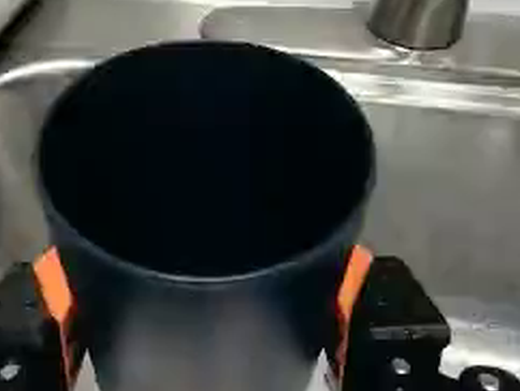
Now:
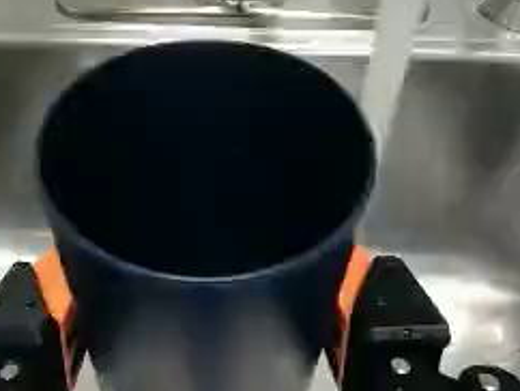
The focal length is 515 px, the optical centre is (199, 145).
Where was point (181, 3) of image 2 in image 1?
[345, 45]
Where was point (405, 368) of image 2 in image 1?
on the gripper
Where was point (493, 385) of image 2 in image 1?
on the gripper
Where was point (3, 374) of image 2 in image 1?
on the gripper
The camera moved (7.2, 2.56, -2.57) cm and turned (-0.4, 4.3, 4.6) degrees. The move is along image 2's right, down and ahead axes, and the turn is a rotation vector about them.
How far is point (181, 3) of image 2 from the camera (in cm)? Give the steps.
In image 1: (345, 45)
Lens distortion: small
With the camera's turn undone = (345, 45) rotated by (0.4, -4.3, -4.6) degrees = (296, 33)
Shift in x = 296 - 181 = 115 px
Pixels from centre = 296 - 199 = 97 px
Depth = (focal length * move right - pixels from centre * move ahead) / shift = (515 * 7.2 - 97 * (-2.57)) / 115 = (3708 - (-249.29)) / 115 = 3957.29 / 115 = 34.4 cm
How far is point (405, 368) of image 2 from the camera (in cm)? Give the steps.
In image 1: it moves with the camera, so can't triangulate
Depth by eye ~ 12.4 cm
